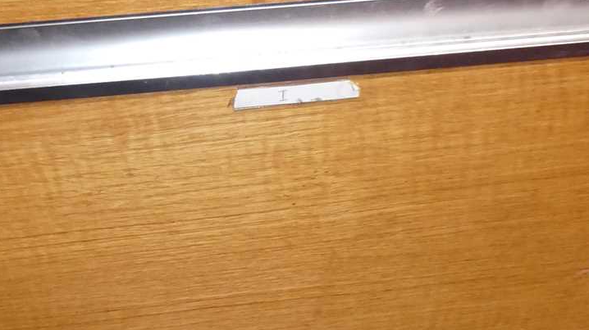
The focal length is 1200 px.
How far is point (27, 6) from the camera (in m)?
0.617
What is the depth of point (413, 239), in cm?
75.4
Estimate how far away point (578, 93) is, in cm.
69.6
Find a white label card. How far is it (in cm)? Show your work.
Location: (294, 94)
Edge pixels: (234, 101), (358, 88)
Span in the image = √((358 − 234)² + (101 − 88)²) = 125 px
Physical span ≈ 6.9 cm
Depth = focal length × physical span ÷ span in the image = 1200 × 6.9 ÷ 125 = 66.2 cm
